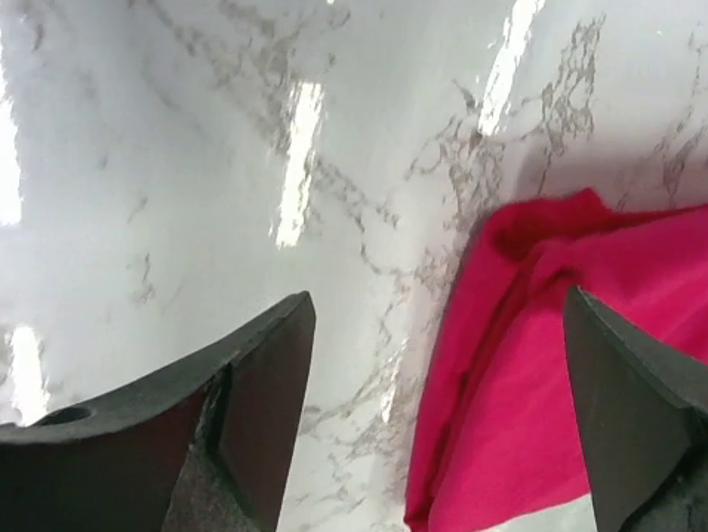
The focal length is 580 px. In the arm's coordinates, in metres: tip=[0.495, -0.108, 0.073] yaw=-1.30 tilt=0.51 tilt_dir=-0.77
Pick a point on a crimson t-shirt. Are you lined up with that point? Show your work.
Crimson t-shirt: at (658, 301)
Going straight down, the gripper lands at: (362, 194)
Error right in the picture ≈ 0.093 m
Error up in the picture ≈ -0.043 m
Picture right, in the arm's axes = (cos(yaw), sin(yaw)) = (cos(-1.30), sin(-1.30)) = (0.267, -0.964)
Picture up, in the arm's axes = (-sin(yaw), cos(yaw)) = (0.964, 0.267)
Move = error right × picture right + error up × picture up = 0.093 × (0.267, -0.964) + (-0.043) × (0.964, 0.267) = (-0.017, -0.101) m
New position = tip + move = (0.495, -0.108) + (-0.017, -0.101) = (0.478, -0.209) m
Distance to move = √((-0.017)² + (-0.101)²) = 0.102 m
Lined up (within 0.02 m)? 0.102 ≥ 0.02, so no
